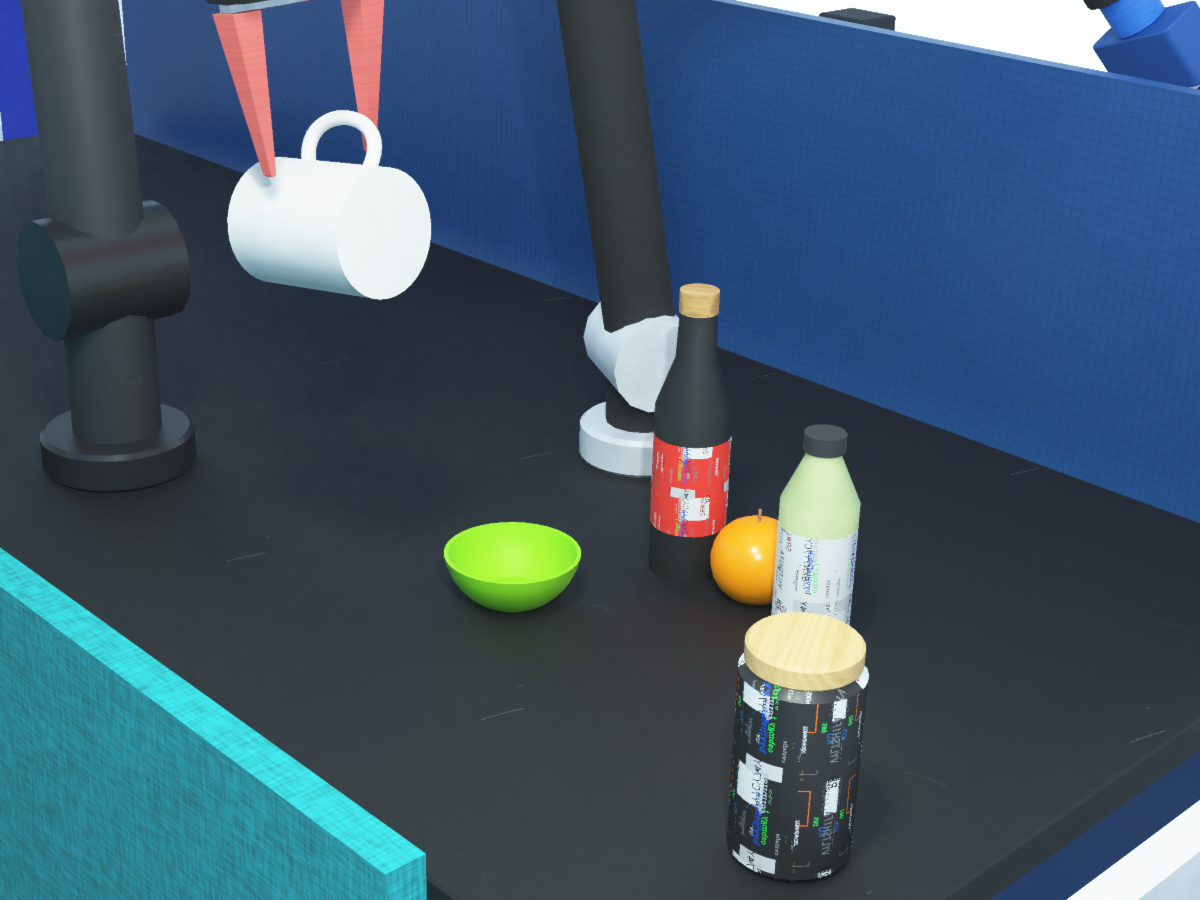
> How far off is the bottle at pixel (817, 530) from whoever took this picture?
4 feet
> Along the viewing direction, how far away is the bowl at pixel (512, 563)?
5 feet
> depth check: the mug at pixel (332, 220) vs the surface at (1020, 513), which is farther
the surface at (1020, 513)
